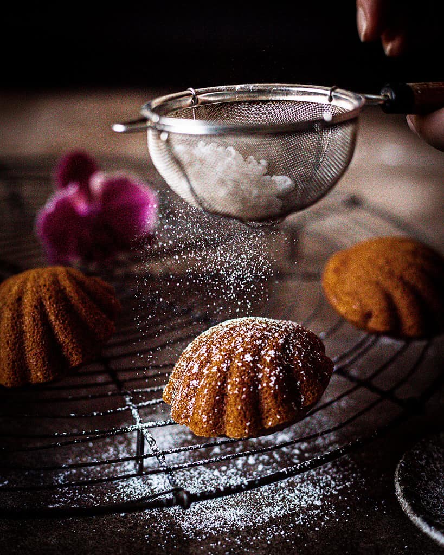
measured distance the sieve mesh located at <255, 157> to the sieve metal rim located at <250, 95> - 4cm
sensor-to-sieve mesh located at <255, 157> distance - 30cm
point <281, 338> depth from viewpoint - 30cm
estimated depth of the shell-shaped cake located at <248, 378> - 29cm
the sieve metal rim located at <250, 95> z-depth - 32cm
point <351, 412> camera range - 34cm
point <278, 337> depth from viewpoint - 30cm
